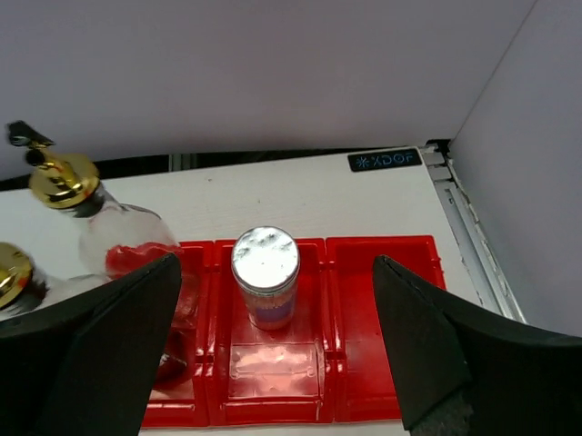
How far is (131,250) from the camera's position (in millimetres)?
256

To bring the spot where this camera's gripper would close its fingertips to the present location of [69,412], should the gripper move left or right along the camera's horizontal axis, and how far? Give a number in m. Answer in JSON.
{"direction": "left", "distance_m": 0.042}

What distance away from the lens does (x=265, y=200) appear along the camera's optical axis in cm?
50.3

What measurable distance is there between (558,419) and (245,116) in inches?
19.27

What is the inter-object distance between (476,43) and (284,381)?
1.452 ft

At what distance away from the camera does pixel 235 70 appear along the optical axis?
423 mm

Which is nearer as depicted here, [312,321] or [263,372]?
[263,372]

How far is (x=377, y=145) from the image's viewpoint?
22.11 inches

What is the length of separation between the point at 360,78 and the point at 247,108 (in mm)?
153

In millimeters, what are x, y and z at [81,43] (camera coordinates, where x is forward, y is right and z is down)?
(375, -224, -192)

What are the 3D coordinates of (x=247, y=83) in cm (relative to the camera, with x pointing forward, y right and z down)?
(44.1, -5.4, -17.5)

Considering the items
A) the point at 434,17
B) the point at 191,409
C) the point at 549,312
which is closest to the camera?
the point at 191,409

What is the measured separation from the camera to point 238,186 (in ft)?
1.68

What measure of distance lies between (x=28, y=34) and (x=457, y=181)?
57.4cm

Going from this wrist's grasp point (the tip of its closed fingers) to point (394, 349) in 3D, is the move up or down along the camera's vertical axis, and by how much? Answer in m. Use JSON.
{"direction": "down", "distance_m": 0.026}

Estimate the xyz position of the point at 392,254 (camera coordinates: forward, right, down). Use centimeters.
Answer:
(40.3, 11.4, 3.5)

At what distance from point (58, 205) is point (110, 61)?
281mm

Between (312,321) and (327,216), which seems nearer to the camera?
(312,321)

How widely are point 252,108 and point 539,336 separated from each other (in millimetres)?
462

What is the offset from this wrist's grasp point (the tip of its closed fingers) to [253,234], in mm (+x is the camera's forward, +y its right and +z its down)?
(158, -26, -7)

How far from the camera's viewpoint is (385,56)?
1.377 feet

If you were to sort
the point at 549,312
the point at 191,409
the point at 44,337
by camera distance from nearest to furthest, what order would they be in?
the point at 44,337
the point at 191,409
the point at 549,312

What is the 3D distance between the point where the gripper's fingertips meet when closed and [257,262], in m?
0.15

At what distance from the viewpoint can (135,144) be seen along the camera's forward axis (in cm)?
53.0

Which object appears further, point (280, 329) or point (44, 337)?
point (280, 329)

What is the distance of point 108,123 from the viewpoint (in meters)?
0.48

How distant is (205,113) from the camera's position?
1.590 feet
